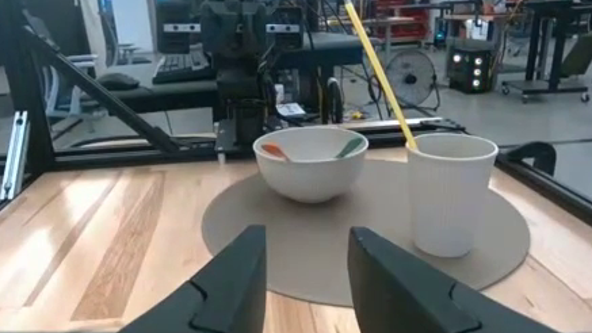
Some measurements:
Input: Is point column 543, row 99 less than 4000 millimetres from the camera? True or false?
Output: false
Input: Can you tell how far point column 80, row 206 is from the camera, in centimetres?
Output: 58.9 centimetres
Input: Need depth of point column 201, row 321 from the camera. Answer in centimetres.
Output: 6.2 centimetres
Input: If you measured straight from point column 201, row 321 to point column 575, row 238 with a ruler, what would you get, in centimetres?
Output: 52.4 centimetres
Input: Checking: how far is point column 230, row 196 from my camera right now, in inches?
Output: 23.8 inches
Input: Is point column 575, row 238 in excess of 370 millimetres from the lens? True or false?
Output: true
